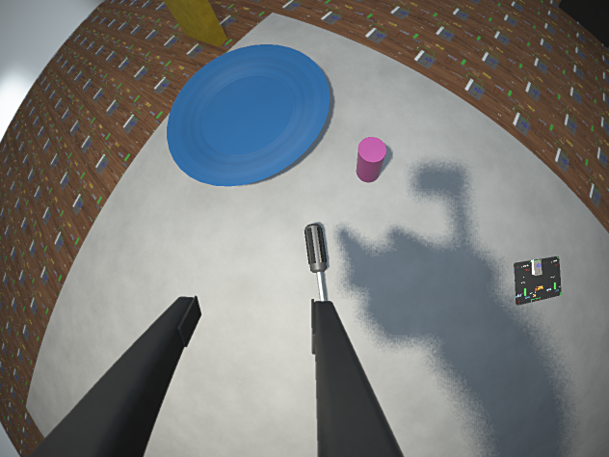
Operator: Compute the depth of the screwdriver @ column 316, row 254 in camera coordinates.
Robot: Estimated at 11.9 in.
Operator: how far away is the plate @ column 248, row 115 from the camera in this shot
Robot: Its depth is about 14.3 in.
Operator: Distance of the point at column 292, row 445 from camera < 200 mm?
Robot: No
